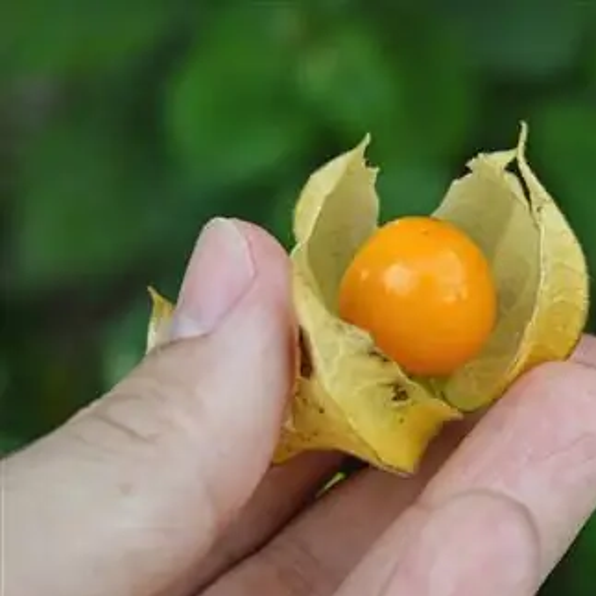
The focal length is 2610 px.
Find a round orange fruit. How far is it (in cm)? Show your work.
Pixel: (421, 296)
Opposite edges: (371, 237), (473, 357)
Size in pixels = √((473 − 371)² + (357 − 237)²) = 157 px
Actual size ≈ 1.8 cm
Depth = focal length × actual size ÷ size in pixels = 2610 × 1.8 ÷ 157 = 29.9 cm
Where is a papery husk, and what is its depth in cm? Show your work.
Pixel: (351, 355)
Opposite edges: (277, 447), (561, 214)
Size in pixels = √((561 − 277)² + (447 − 214)²) = 367 px
Actual size ≈ 4.2 cm
Depth = focal length × actual size ÷ size in pixels = 2610 × 4.2 ÷ 367 = 29.9 cm
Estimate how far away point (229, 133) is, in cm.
39.1
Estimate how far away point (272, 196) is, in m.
0.396
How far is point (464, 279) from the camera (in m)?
0.297
